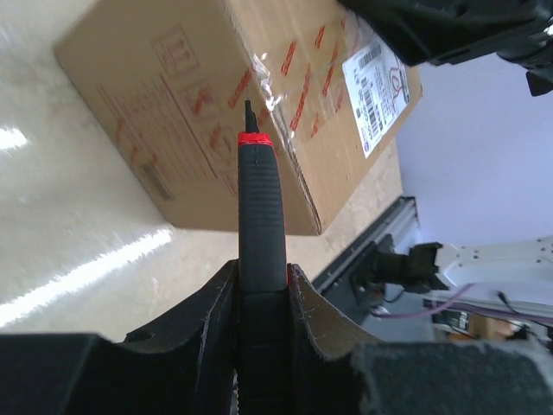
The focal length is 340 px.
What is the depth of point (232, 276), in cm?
11.8
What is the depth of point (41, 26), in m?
0.258
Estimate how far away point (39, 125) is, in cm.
25.8
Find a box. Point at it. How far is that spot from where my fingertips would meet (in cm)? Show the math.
Where the fingertips would meet: pixel (263, 266), depth ≈ 14.8 cm
Box: pixel (166, 71), depth ≈ 20.4 cm
Forward = object depth − fingertip depth = 20.4 − 14.8 = 5.6 cm
Right of the fingertips ≈ -6.2 cm
Down from the fingertips ≈ -10.9 cm
Straight-line distance = √(forward² + right² + down²) = √(5.6² + (-6.2)² + (-10.9)²) = 13.7 cm
